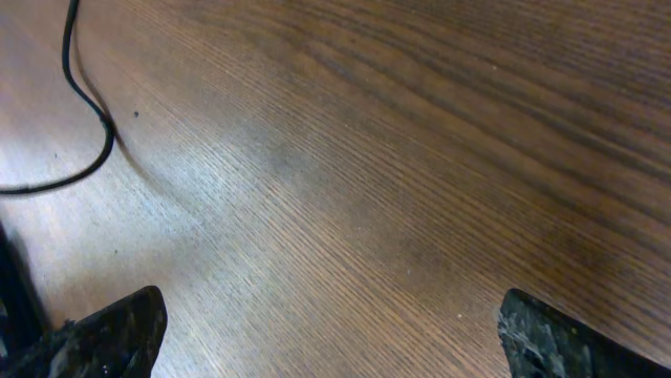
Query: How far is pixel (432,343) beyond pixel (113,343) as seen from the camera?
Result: 2.3 inches
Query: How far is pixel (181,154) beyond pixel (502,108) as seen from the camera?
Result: 4.0 inches
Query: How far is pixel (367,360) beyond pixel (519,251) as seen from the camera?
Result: 1.1 inches
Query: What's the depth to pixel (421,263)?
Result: 5.4 inches
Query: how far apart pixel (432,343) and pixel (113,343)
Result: 4.3 inches
